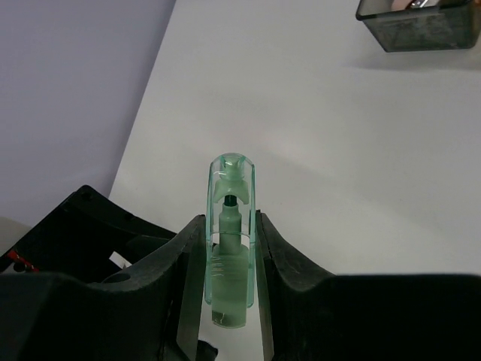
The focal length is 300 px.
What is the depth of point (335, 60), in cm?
32.4
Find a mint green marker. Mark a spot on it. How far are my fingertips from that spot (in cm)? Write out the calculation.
Where the fingertips would meet: at (231, 221), depth ~ 14.9 cm
Mint green marker: at (231, 195), depth ~ 15.3 cm
Forward = object depth - fingertip depth = 15.3 - 14.9 = 0.4 cm
Right of the fingertips ~ 0.0 cm
Down from the fingertips ~ -1.3 cm
Total distance = sqrt(forward**2 + right**2 + down**2) = sqrt(0.4**2 + 0.0**2 + (-1.3)**2) = 1.4 cm
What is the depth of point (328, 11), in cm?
34.3
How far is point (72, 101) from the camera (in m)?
0.55
